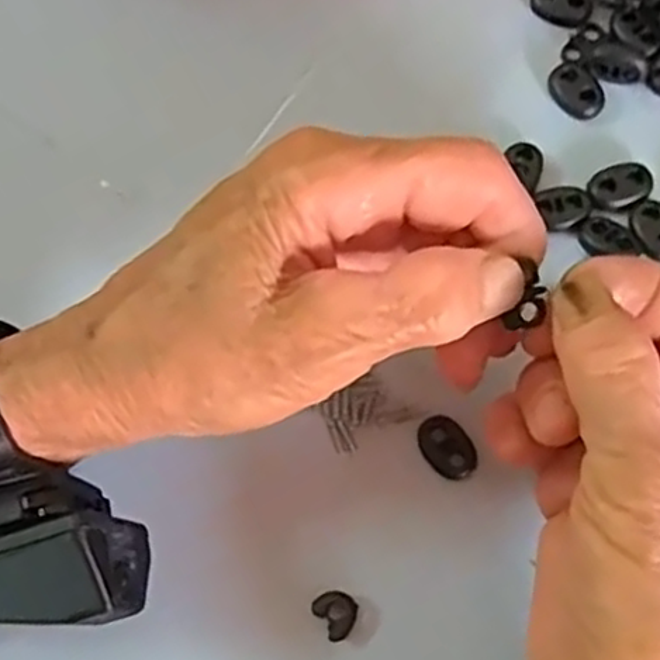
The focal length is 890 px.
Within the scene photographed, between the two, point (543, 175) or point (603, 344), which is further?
point (543, 175)

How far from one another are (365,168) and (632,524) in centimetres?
10.1

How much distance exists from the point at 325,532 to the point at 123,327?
4.03 inches

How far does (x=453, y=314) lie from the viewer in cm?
21.0

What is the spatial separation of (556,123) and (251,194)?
0.490 feet

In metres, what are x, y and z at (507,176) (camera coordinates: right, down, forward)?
(0.043, -0.036, 0.219)

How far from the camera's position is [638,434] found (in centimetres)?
19.2

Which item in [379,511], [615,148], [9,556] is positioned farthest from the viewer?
[615,148]

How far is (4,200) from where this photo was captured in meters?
0.374

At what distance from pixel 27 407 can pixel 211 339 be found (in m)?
0.054

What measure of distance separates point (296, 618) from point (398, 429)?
0.069 m

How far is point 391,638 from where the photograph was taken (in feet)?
0.871

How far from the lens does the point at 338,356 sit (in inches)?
8.09

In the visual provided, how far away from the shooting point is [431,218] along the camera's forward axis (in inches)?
8.71

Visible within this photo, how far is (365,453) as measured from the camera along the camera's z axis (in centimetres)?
28.6

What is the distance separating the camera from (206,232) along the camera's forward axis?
0.702ft

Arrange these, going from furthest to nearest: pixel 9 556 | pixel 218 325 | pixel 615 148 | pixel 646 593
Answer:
pixel 615 148, pixel 9 556, pixel 218 325, pixel 646 593

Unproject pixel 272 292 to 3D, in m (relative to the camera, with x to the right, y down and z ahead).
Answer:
(-0.013, -0.008, 0.209)

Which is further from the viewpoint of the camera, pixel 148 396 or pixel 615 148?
pixel 615 148

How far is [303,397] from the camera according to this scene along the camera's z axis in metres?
0.213

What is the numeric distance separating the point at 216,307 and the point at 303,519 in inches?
3.90

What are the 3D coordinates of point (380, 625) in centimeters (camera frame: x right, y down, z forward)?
(1.6, 9.2, 26.7)
